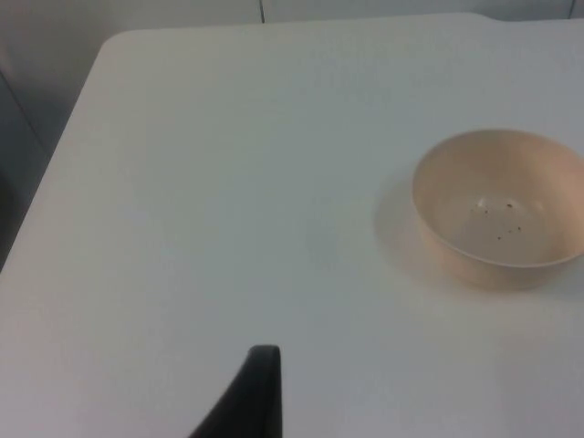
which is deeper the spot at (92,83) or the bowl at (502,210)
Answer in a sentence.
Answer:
The spot at (92,83) is the farther one.
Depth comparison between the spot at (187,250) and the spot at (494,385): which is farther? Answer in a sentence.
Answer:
The spot at (187,250) is further away.
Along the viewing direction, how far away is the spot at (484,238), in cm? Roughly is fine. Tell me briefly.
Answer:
49cm from the camera.
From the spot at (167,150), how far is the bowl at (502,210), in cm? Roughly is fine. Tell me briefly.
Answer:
About 34cm, straight-line.
